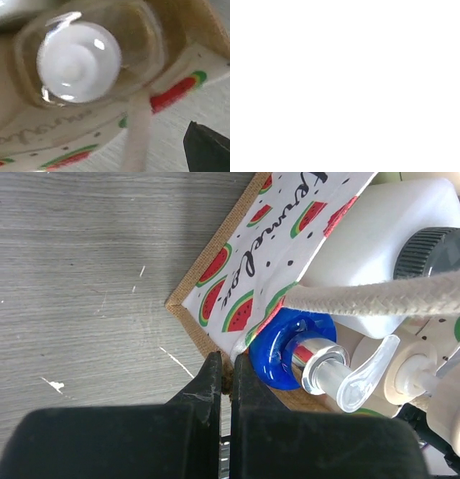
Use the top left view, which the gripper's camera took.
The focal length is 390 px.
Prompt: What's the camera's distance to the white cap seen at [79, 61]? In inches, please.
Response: approx. 5.3 in

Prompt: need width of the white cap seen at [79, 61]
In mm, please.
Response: approx. 31 mm

